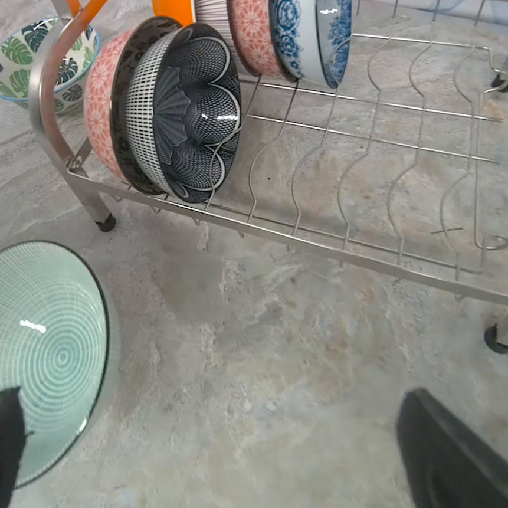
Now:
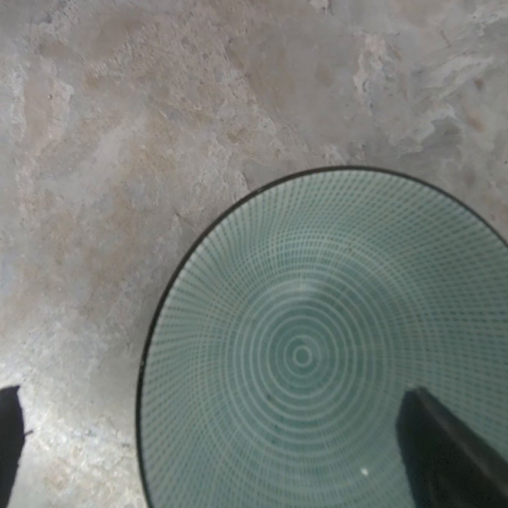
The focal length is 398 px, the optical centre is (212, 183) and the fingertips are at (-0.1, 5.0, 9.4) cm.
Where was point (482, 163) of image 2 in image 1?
[297, 327]
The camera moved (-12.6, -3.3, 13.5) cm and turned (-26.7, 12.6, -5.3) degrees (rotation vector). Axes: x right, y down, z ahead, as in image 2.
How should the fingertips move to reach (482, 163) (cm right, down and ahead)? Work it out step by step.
Same point in image 1: (297, 327)
Lens distortion: small
Corrected for the turn = (297, 327) rotated by (26.7, -12.6, 5.3) degrees = (200, 137)
Parallax in x = 200 - 482 = -282 px
Pixels from centre = 200 - 212 = -12 px
Depth = (focal length * move right - pixels from centre * move ahead) / parallax = (398 * (-12.6) - (-12) * 13.5) / (-282) = (-5014.8 - (-162)) / (-282) = -4852.8 / (-282) = 17.2 cm
Right of the camera = (x - centre x) * depth / focal length = (482 - 212) * 17.2 / 398 = 11.7 cm
Down from the camera = (y - centre y) * depth / focal length = (163 - 183) * 17.2 / 398 = -0.9 cm
Offset = (right, down, depth) - fingertips = (11.7, -0.9, 17.2) - (-0.1, 5.0, 9.4) = (11.8, -5.9, 7.8) cm
If I closed now, would that point be between the fingertips? no
